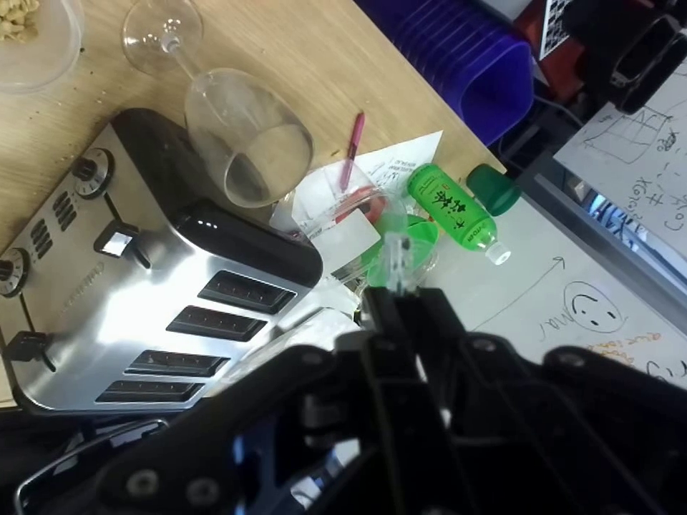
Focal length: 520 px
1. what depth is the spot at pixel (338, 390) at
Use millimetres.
120mm
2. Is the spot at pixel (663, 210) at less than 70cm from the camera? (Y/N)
N
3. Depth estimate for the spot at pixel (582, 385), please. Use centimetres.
11.7cm
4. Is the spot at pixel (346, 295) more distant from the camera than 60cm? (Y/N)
Y
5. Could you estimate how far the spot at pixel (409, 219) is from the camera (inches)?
35.3in
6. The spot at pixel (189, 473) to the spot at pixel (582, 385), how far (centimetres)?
8.4cm
